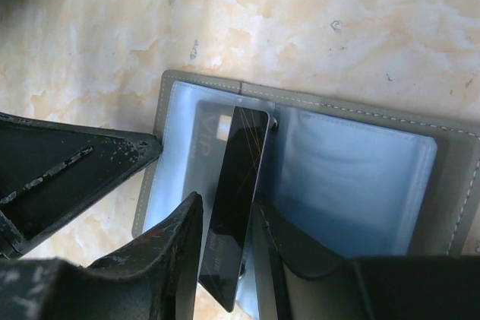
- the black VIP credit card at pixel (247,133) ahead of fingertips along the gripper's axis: 1.9 cm
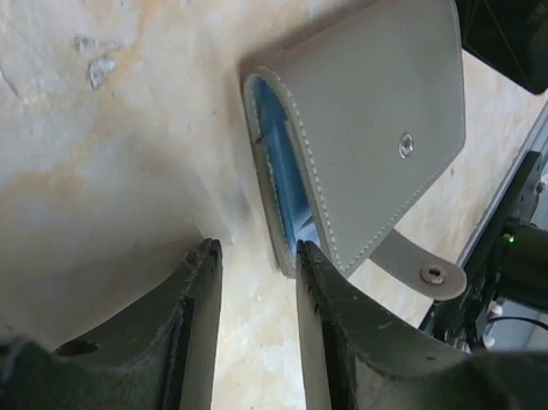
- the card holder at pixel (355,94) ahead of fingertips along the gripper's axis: 3.9 cm
